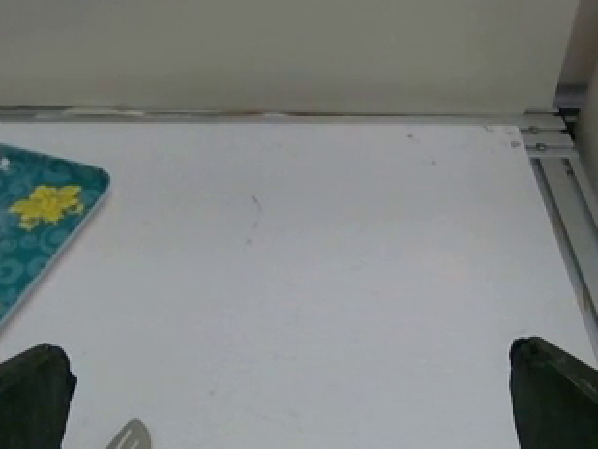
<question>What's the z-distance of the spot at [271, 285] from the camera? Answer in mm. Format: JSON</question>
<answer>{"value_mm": 609}</answer>
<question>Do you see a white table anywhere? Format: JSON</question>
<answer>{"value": true}</answer>
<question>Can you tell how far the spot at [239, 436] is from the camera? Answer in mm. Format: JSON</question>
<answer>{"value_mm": 508}</answer>
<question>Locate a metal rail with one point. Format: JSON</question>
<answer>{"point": [587, 254]}</answer>
